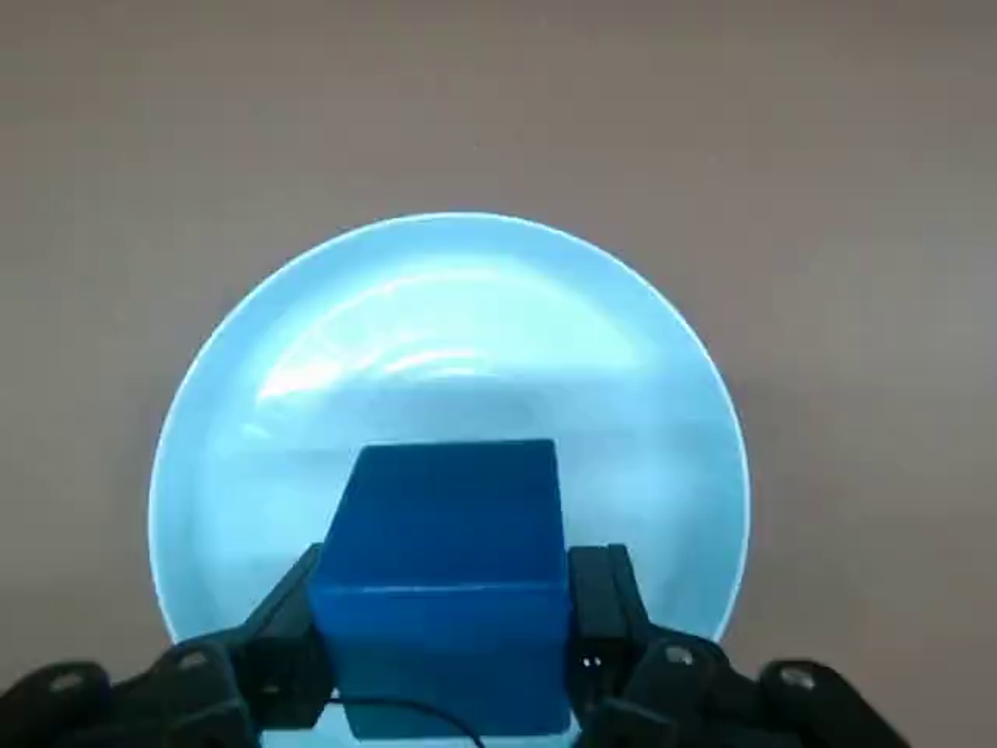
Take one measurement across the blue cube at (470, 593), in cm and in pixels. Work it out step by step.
Actual span ≈ 4.7 cm
Endpoints: (309, 599), (567, 590)
Span in the image = √((567 - 309)² + (599 - 590)²) = 258 px
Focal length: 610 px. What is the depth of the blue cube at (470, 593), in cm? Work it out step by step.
Distance from the camera = focal length × actual span / span in the image = 610 × 4.7 / 258 = 11.1 cm
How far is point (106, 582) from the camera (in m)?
0.194
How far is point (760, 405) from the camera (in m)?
0.225
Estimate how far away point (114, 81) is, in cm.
19.7
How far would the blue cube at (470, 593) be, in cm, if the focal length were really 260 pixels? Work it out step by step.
Distance from the camera = focal length × actual span / span in the image = 260 × 4.7 / 258 = 4.7 cm
